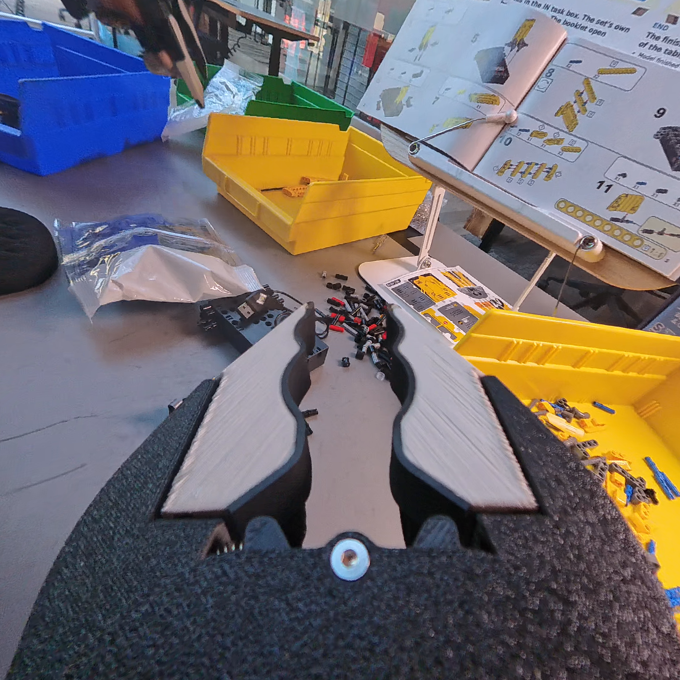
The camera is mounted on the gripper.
The real-world distance between pixel (365, 491) and pixel (641, 9) is approximately 44 cm.
Looking at pixel (239, 276) and pixel (330, 490), the camera sits closer to pixel (330, 490).
The depth of pixel (365, 491) is 25 cm.
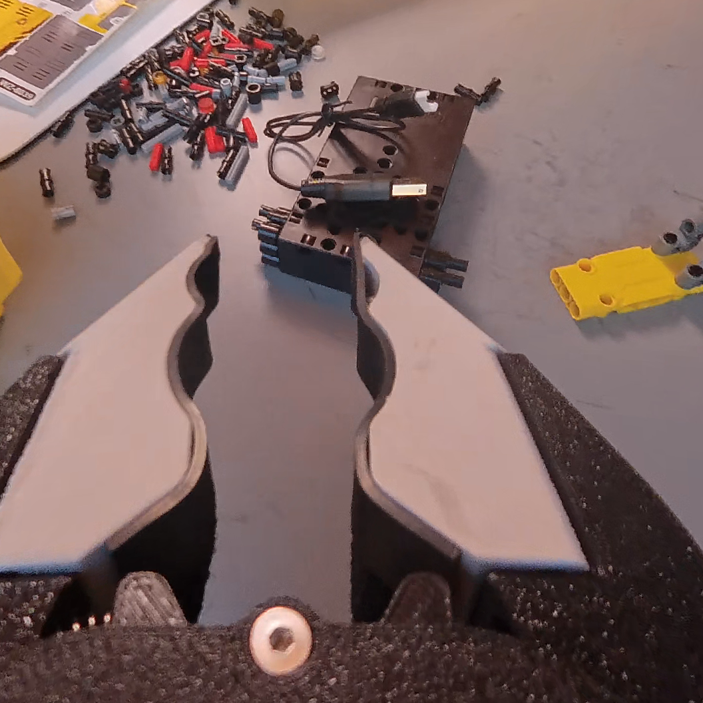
The real-world distance between pixel (264, 230) and pixel (415, 329) is approximately 12 cm.
Looking at pixel (222, 393) and pixel (227, 609), the camera sits closer to pixel (227, 609).
The depth of pixel (264, 230) is 21 cm.
